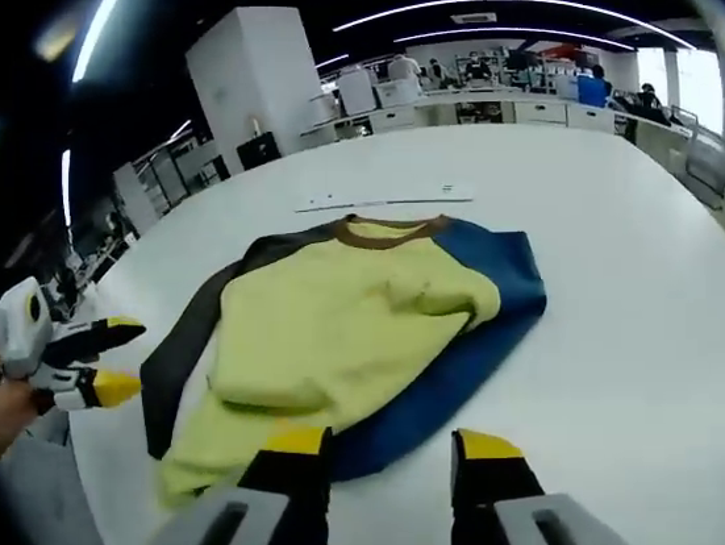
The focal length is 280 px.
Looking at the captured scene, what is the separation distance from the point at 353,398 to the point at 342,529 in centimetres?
7.8

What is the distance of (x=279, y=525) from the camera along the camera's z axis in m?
0.043

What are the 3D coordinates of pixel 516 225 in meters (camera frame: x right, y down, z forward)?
(0.161, -0.053, 0.260)

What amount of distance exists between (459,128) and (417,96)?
1.729 m

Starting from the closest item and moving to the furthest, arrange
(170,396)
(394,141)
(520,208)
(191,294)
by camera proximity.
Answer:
(170,396) → (520,208) → (191,294) → (394,141)

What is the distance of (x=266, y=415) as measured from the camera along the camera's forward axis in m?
0.149

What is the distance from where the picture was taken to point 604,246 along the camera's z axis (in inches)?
7.73

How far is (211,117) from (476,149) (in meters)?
3.267

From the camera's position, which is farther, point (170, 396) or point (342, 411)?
point (170, 396)

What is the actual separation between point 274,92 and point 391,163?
8.363ft

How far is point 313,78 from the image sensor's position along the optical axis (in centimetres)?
270.1

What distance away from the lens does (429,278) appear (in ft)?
0.661

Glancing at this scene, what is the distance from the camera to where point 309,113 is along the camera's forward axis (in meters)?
2.299

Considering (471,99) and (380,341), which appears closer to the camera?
(380,341)

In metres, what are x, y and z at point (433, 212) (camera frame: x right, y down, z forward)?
(0.086, -0.074, 0.328)

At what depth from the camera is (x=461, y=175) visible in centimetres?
40.6

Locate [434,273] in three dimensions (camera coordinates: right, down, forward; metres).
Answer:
(0.056, 0.000, 0.212)

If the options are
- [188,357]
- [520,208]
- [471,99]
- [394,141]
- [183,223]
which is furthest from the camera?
[471,99]

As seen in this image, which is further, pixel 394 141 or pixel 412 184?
pixel 394 141

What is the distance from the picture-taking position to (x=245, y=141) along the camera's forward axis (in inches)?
101.84

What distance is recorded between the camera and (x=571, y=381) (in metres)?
0.122

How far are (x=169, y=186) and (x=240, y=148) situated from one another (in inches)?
177.68
